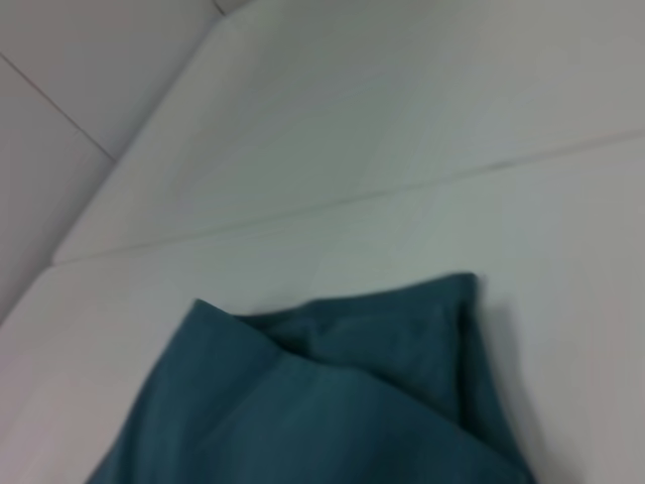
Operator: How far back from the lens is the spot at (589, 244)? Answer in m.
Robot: 0.333 m.
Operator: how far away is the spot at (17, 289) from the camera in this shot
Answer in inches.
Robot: 35.2 in.
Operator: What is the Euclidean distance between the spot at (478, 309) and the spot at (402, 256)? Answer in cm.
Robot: 8.3 cm.
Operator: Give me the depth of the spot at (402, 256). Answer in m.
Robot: 0.420 m.
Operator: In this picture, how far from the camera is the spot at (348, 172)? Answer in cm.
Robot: 53.4 cm.
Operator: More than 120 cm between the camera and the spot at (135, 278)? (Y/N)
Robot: N.
